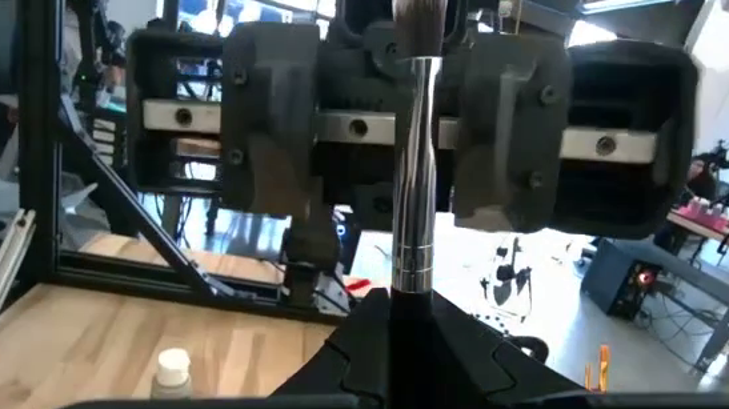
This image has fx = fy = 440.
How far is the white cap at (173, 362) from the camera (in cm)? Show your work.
Real span ≈ 3.4 cm
Endpoints: (170, 387), (176, 348)
Span in the image = sqrt((176 - 170)^2 + (387 - 348)^2) = 39 px
Depth = focal length * real span / span in the image = 440 * 3.4 / 39 = 38.4 cm
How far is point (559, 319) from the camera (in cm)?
302.3
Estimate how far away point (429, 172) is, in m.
0.08
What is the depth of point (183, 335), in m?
0.58
